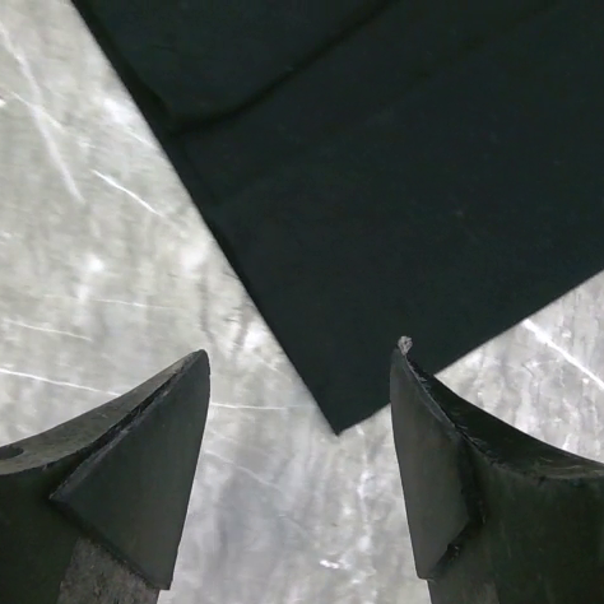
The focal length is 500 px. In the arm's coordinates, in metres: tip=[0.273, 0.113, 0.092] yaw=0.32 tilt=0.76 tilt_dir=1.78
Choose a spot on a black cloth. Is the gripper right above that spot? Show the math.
Black cloth: at (416, 168)
Spot straight below the gripper: (287, 322)
Error right in the picture ≈ 0.059 m
Error up in the picture ≈ 0.068 m
Picture right, in the arm's axes = (cos(yaw), sin(yaw)) = (cos(0.32), sin(0.32)) = (0.949, 0.315)
Picture up, in the arm's axes = (-sin(yaw), cos(yaw)) = (-0.315, 0.949)
Move = error right × picture right + error up × picture up = 0.059 × (0.949, 0.315) + 0.068 × (-0.315, 0.949) = (0.035, 0.083) m
New position = tip + move = (0.273, 0.113) + (0.035, 0.083) = (0.308, 0.196) m
Length of the move = √(0.035² + 0.083²) = 0.090 m
Lined up (within 0.02 m)? 0.090 ≥ 0.02, so no
